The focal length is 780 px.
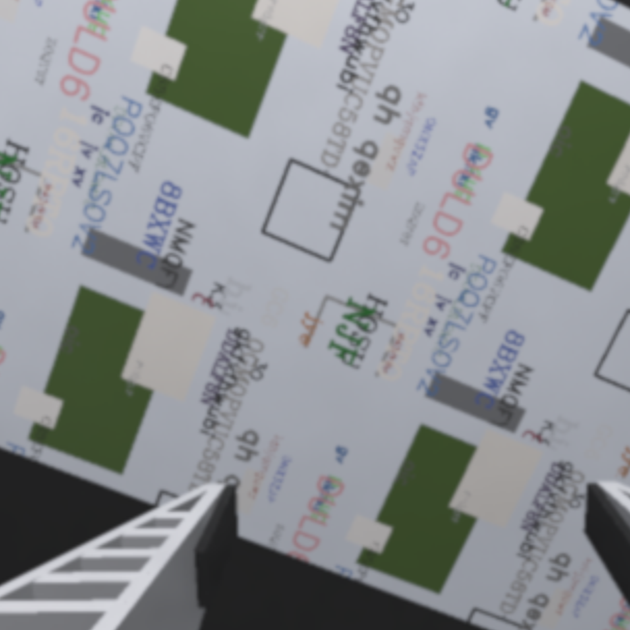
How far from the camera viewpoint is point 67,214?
0.259m

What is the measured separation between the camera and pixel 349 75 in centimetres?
24.7

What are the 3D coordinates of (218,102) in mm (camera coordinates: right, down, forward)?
(-29, -65, 251)

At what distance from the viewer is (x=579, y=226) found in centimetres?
25.1

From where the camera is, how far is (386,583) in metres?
0.276

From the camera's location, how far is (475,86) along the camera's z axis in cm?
24.6

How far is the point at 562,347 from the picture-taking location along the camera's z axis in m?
0.258

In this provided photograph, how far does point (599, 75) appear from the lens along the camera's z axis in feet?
0.797

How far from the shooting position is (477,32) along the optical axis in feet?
0.797

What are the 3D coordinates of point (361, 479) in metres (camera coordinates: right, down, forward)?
(0.016, 0.058, 0.270)

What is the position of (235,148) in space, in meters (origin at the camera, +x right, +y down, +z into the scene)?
(-0.024, -0.052, 0.253)

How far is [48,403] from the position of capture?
0.271 metres

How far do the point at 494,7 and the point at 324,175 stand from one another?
0.236ft

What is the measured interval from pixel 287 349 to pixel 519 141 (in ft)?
0.331
